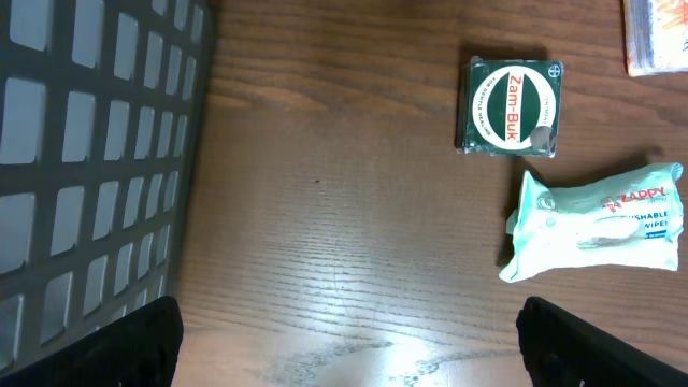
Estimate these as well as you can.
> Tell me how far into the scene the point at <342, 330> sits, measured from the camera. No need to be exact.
11 inches, roughly.
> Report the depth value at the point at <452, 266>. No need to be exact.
11 inches or so.
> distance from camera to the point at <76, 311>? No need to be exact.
Looks like 6 inches.
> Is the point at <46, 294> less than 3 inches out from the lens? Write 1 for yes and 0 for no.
0
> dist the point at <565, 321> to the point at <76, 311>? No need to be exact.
Around 7 inches, point to point.
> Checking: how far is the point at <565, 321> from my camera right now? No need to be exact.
It's 3 inches away.
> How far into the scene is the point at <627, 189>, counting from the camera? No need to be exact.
Maybe 9 inches.
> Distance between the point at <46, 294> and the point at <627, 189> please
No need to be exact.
Close to 12 inches.
